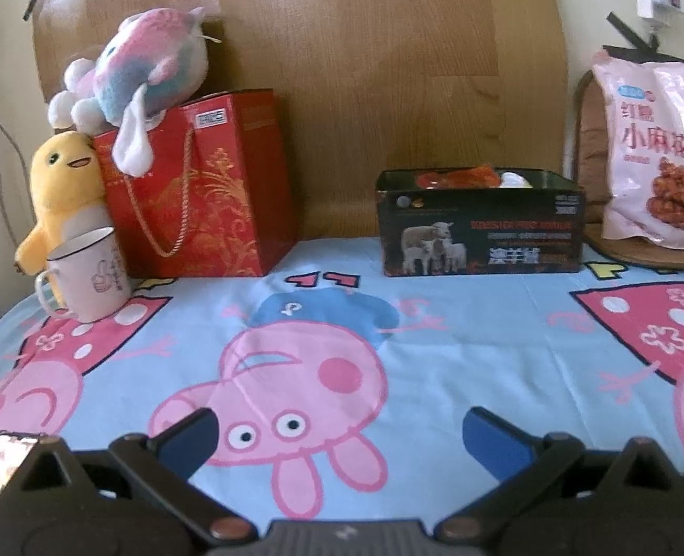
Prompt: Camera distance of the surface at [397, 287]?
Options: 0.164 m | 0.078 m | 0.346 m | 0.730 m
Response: 0.346 m

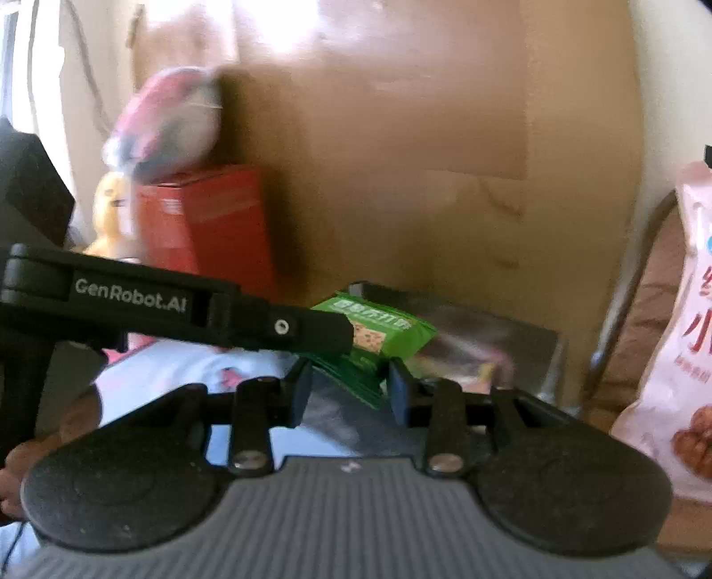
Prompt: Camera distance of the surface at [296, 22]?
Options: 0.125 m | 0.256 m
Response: 0.256 m

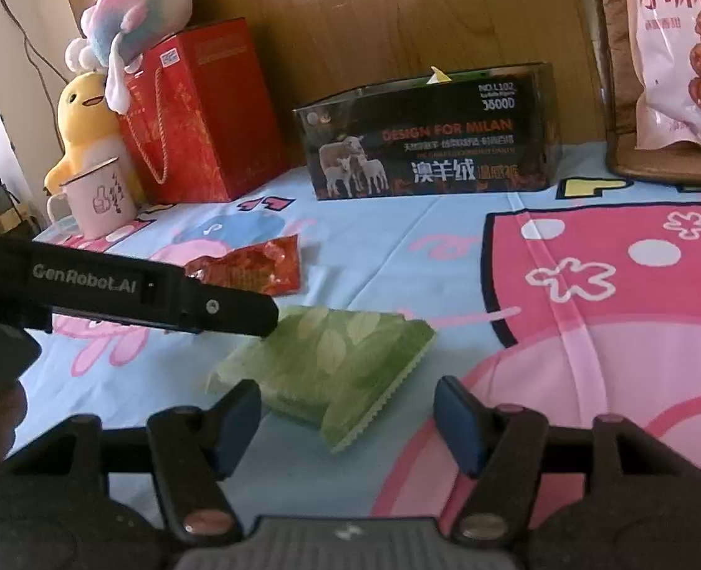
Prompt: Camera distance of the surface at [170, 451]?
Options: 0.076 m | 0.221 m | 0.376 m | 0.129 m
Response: 0.076 m

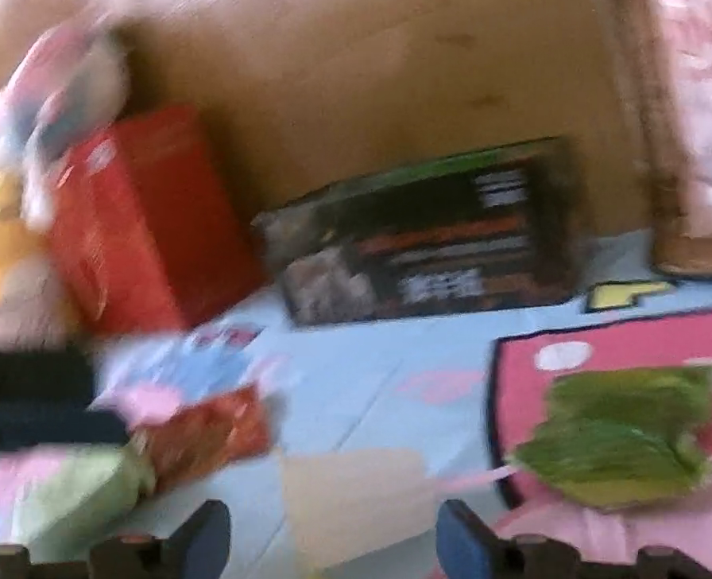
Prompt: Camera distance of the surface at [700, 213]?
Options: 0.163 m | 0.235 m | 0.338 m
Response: 0.338 m

